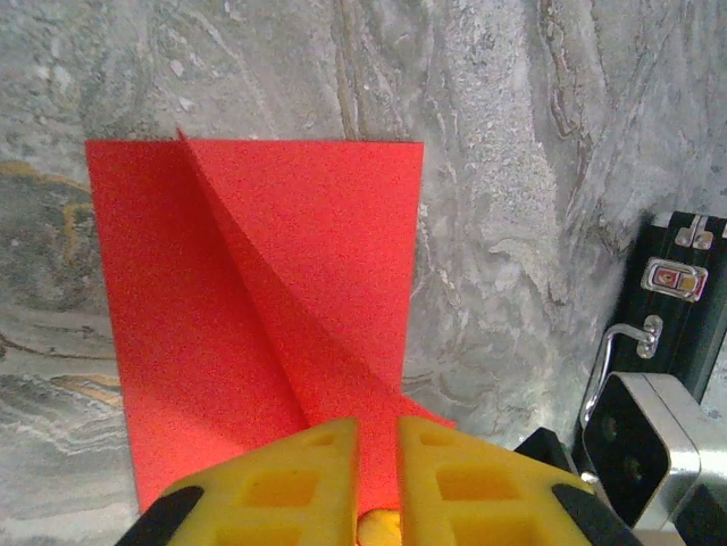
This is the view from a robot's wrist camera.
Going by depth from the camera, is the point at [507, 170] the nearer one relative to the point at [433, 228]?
nope
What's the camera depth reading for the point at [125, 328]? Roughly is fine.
10 cm
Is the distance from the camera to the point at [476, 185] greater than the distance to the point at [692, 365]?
nope
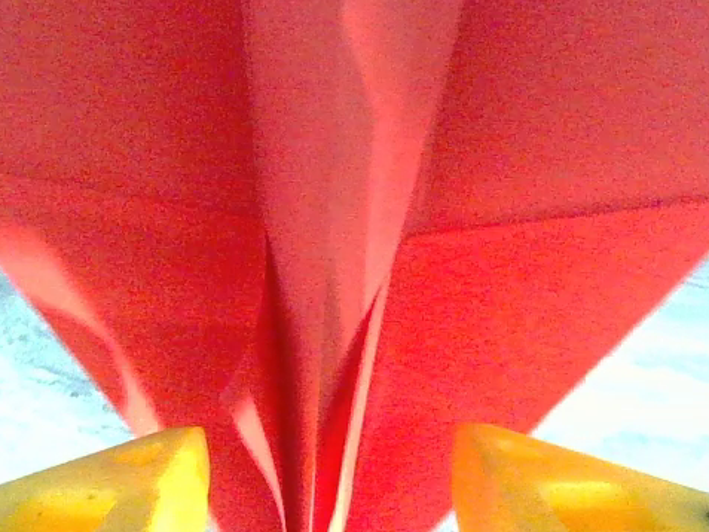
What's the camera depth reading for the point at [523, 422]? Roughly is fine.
11 cm
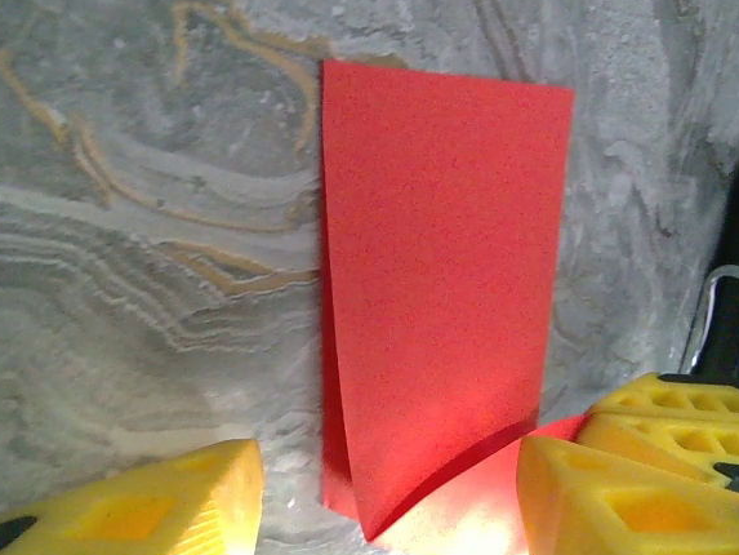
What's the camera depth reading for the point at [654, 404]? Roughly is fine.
18 cm
